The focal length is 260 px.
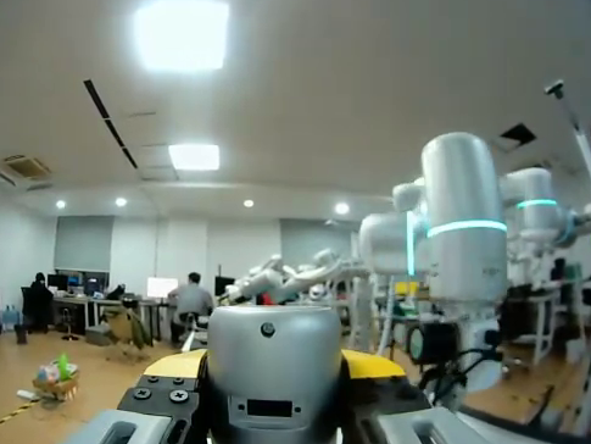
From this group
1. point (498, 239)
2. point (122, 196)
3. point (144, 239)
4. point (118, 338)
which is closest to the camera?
point (498, 239)

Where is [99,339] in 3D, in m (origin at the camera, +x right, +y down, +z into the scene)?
(-3.137, 1.837, 2.932)

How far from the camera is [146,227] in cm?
437.7

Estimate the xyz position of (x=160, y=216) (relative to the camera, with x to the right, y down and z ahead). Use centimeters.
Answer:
(-258.8, -14.2, 448.9)

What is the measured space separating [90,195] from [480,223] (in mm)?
4926

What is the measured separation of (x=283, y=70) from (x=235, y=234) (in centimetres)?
338.1

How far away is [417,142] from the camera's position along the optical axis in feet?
9.152

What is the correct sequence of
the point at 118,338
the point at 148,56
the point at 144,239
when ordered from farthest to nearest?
1. the point at 144,239
2. the point at 118,338
3. the point at 148,56

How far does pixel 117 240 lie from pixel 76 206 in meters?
1.185

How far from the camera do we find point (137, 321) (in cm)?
263.6

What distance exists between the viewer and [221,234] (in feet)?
15.127

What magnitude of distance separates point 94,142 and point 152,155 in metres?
0.796

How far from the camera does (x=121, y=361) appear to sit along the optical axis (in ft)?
7.979

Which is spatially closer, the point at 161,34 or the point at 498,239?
the point at 498,239

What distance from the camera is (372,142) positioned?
9.431 feet

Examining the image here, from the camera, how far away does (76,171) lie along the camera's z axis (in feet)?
8.736

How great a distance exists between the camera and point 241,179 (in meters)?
3.769

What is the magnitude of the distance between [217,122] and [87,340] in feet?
13.293

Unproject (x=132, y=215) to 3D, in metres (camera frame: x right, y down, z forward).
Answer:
(-3.191, -0.187, 4.354)

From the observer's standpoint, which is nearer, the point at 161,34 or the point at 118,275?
the point at 161,34

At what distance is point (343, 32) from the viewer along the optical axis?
4.616 ft

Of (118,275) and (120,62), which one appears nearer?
(120,62)

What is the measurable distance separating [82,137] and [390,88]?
10.440ft
